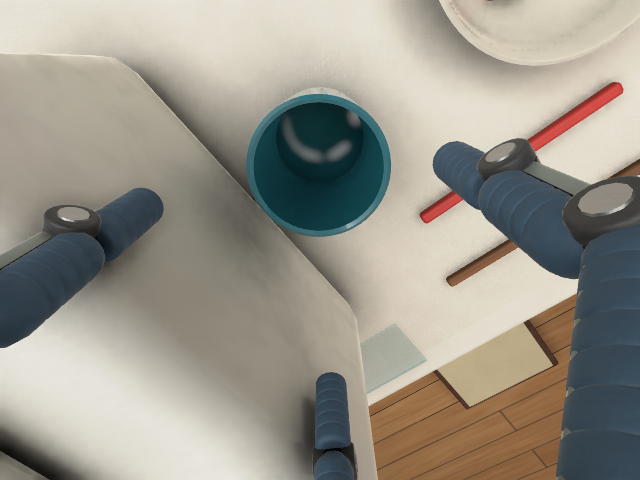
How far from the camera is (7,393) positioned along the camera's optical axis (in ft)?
0.428

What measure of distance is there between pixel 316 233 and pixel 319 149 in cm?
10.0

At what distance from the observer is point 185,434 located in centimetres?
14.2

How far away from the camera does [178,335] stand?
14.8cm

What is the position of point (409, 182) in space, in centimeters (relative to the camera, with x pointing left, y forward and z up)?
(-7.5, 31.4, 4.8)

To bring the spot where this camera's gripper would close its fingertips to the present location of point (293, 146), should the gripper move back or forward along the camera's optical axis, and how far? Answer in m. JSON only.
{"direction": "forward", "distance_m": 0.129}

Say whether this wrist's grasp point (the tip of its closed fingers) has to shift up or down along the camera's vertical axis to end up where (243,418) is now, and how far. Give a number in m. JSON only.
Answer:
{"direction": "down", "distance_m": 0.064}

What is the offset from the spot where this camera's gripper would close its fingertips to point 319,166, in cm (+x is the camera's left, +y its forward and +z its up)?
(-0.4, 13.6, 6.8)

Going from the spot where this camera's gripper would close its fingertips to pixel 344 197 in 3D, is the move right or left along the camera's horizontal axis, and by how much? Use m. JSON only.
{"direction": "right", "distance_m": 0.022}

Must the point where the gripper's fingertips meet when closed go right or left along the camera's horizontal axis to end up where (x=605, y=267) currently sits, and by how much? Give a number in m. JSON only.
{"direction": "right", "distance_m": 0.050}

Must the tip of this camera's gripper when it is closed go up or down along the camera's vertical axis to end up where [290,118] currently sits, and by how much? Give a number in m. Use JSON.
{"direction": "up", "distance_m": 0.102}

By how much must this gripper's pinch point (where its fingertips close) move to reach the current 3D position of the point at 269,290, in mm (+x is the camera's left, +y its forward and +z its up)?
(26, 64, -22)

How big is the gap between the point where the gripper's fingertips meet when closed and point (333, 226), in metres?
0.063

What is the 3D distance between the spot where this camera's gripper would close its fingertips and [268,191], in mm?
81

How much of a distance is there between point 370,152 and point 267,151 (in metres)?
0.070

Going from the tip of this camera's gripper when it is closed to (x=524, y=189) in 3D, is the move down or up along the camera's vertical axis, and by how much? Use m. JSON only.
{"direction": "up", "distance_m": 0.021}

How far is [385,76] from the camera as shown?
27.9cm

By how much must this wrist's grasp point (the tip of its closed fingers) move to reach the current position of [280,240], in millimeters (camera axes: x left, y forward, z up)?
(26, 128, 9)

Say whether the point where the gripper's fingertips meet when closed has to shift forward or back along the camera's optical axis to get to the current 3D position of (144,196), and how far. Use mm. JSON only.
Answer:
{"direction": "back", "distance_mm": 22}

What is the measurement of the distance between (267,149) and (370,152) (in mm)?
70
